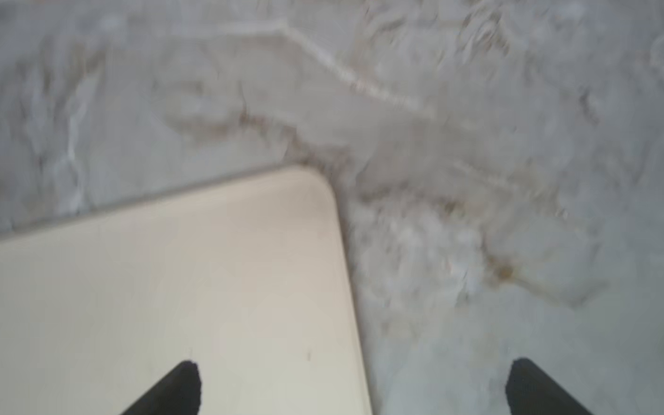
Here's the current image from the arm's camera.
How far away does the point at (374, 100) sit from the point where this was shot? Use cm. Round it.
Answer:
The point at (374, 100) sits about 28 centimeters away.
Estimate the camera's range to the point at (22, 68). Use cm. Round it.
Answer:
37 centimeters.
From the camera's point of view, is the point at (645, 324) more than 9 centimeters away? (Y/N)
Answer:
Y.
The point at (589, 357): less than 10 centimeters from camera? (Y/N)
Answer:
N.
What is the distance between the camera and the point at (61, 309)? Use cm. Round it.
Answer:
29 centimeters, roughly.
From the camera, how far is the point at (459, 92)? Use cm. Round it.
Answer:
Approximately 27 centimeters.
